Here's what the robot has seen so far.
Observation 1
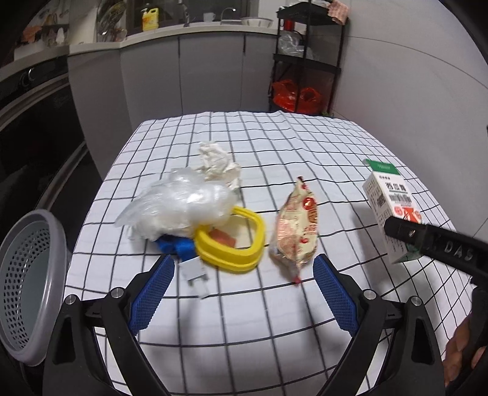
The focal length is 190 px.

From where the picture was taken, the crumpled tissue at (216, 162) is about 8 inches away.
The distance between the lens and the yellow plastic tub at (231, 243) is 7 inches.
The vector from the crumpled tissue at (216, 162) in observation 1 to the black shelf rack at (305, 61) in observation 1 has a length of 27 inches.
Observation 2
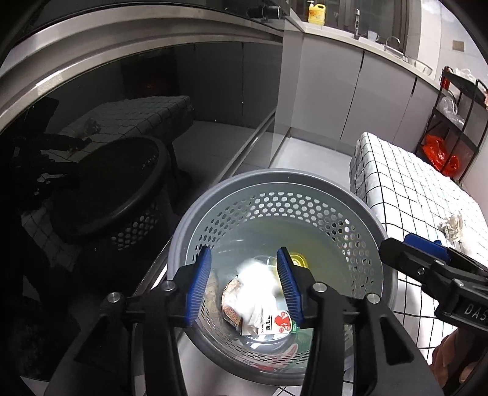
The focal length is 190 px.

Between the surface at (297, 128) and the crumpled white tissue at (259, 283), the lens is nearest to the crumpled white tissue at (259, 283).
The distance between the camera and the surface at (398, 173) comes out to 13 inches.
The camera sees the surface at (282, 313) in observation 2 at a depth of 13 inches.
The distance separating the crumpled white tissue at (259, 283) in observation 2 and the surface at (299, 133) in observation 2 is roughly 43 inches.
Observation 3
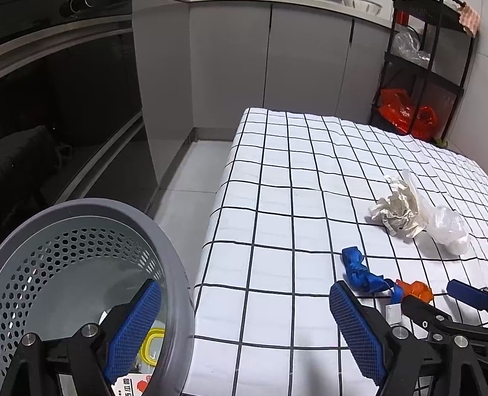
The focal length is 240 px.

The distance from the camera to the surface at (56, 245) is 9 inches.
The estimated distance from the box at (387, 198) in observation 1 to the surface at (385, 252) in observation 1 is 4 inches.
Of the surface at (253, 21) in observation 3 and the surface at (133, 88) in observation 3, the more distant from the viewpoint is the surface at (253, 21) in observation 3.
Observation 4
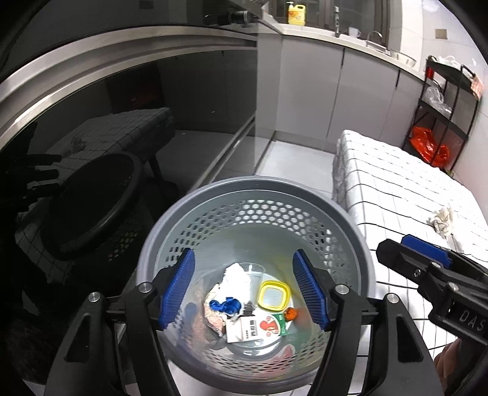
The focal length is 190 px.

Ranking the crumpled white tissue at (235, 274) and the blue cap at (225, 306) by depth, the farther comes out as the crumpled white tissue.
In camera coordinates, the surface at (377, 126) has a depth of 34 inches.
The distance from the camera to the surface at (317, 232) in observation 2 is 12 inches.
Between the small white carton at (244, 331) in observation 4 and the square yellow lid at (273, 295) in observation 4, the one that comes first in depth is the small white carton.
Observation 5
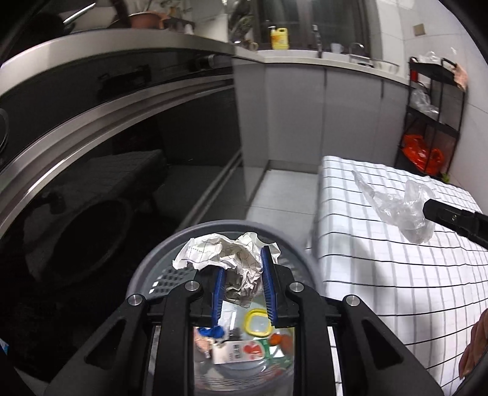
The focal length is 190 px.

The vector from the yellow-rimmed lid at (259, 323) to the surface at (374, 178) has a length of 18 inches.
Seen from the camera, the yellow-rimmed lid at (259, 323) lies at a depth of 15 inches.
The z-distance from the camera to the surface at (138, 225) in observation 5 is 12 inches.
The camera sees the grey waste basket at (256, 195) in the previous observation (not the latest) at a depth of 11 inches.
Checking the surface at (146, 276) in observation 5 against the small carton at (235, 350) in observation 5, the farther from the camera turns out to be the small carton at (235, 350) in observation 5.
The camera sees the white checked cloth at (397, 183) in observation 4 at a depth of 12 inches.
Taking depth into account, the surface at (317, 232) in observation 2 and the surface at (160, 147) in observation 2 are 11 inches apart.
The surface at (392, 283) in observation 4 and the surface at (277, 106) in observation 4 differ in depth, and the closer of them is the surface at (392, 283) in observation 4.
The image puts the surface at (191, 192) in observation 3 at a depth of 37 inches.
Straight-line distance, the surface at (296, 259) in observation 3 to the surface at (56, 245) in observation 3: 11 inches.
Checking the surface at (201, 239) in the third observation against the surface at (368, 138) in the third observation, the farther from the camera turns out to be the surface at (201, 239) in the third observation.
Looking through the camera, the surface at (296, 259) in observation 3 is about 8 inches away.
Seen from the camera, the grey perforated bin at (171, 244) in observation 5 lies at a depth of 11 inches.
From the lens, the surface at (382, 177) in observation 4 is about 13 inches away.
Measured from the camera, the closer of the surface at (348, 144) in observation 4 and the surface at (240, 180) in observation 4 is the surface at (240, 180) in observation 4.
